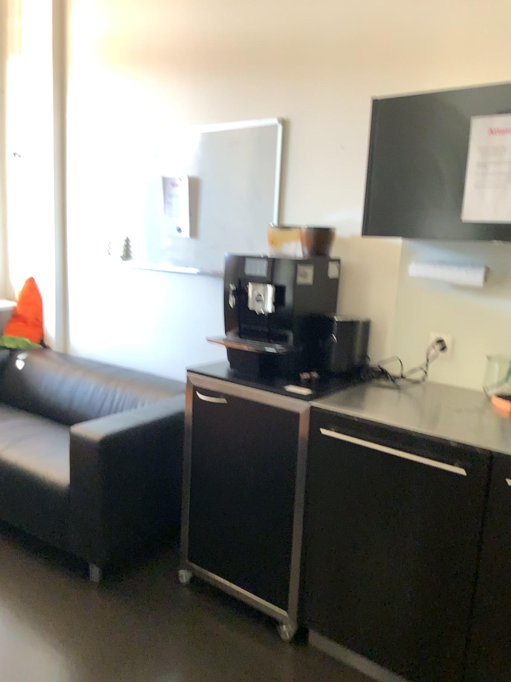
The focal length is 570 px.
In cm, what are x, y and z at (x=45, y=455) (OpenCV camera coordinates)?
(-91, 50, 245)

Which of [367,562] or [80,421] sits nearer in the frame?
[367,562]

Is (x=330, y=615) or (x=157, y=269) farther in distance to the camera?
(x=157, y=269)

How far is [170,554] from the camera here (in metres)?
2.47

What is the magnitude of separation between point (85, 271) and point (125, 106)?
99cm

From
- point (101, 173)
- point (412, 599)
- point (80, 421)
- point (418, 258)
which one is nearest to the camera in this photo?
point (412, 599)

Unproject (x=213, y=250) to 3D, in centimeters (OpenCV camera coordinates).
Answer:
(-22, -44, 280)

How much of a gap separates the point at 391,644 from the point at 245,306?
122 cm

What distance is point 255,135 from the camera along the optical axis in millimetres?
2568

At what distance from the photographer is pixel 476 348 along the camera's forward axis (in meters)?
2.08

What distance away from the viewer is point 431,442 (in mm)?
1595

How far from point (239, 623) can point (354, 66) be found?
2.19 m

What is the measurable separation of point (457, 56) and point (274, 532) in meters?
1.81

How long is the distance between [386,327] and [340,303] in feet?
0.72

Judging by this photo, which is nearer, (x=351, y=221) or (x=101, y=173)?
(x=351, y=221)

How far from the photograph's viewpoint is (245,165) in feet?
8.61

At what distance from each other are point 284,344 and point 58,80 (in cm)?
240

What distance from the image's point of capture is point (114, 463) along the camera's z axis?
7.27 ft

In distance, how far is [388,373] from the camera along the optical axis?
230cm

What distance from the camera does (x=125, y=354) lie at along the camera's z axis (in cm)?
331

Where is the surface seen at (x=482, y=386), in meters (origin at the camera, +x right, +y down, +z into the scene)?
(0.83, 0.17, 2.09)

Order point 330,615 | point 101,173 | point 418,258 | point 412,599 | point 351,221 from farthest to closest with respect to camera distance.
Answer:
1. point 101,173
2. point 351,221
3. point 418,258
4. point 330,615
5. point 412,599

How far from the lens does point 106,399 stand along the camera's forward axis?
9.70ft
